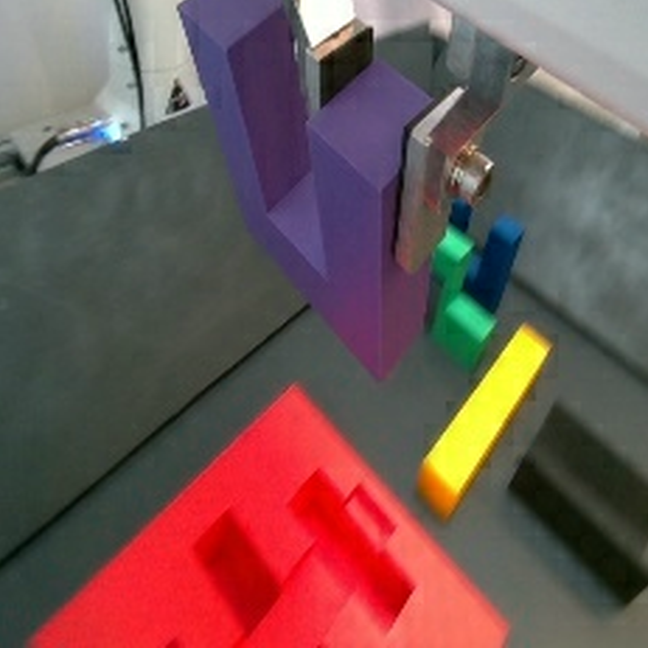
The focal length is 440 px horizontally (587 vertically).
- Whats the length of the yellow bar
- 203 millimetres.
- Which sits closer to the camera, the blue block at column 486, row 279 or the yellow bar, in this frame?
- The yellow bar.
- Depth estimate for the red board, please.
- 334 millimetres.
